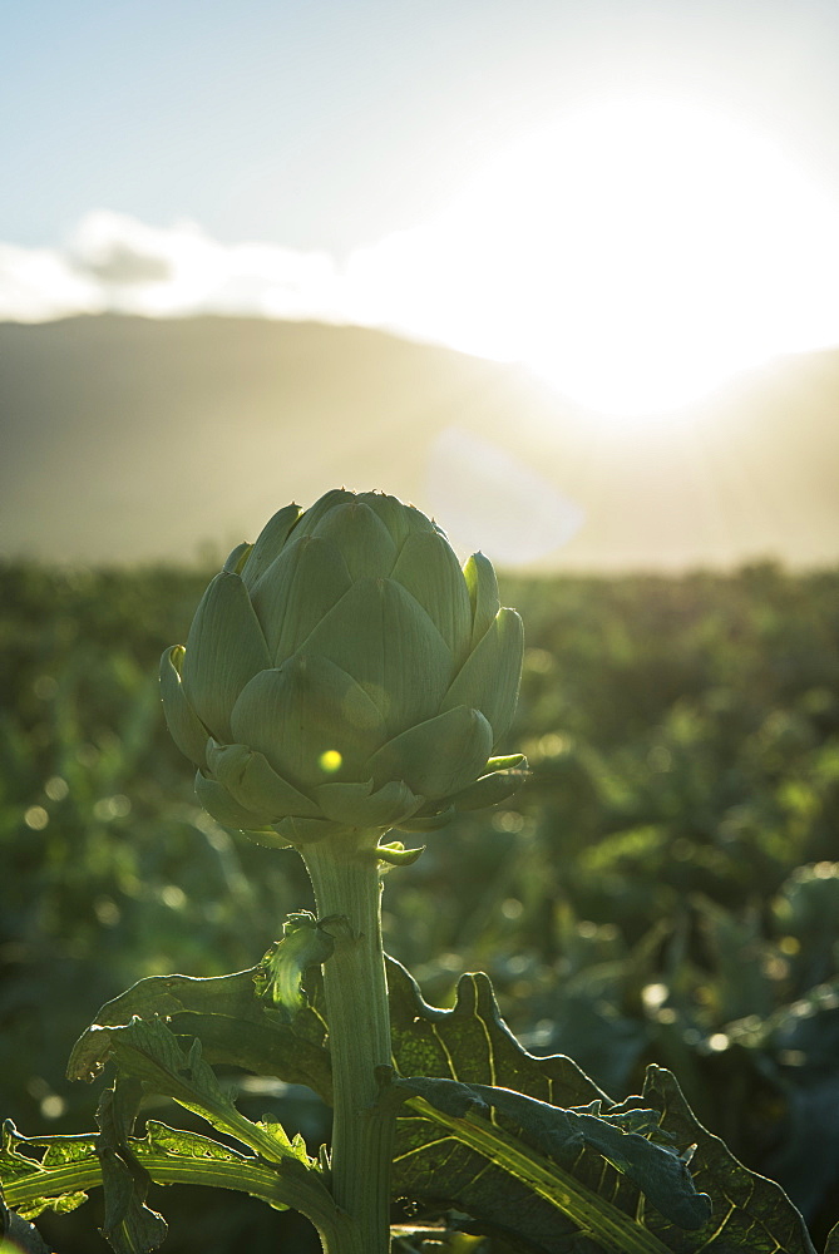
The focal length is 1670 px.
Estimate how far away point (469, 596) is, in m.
0.492
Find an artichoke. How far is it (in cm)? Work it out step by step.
Position in the image: (346, 676)
Edge pixels: (196, 776), (497, 586)
Size in pixels = √((497 − 196)² + (776 − 586)²) = 356 px
Actual size ≈ 9.8 cm
Distance from the camera = focal length × actual size / size in pixels = 1670 × 9.8 / 356 = 46.0 cm
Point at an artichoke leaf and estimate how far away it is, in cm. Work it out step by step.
Position in the image: (222, 652)
Edge pixels: (212, 734), (232, 574)
Size in pixels = √((232 − 212)² + (734 − 574)²) = 161 px
Actual size ≈ 4.5 cm
Distance from the camera = focal length × actual size / size in pixels = 1670 × 4.5 / 161 = 46.7 cm
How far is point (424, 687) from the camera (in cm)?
46.2
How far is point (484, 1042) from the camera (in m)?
0.514
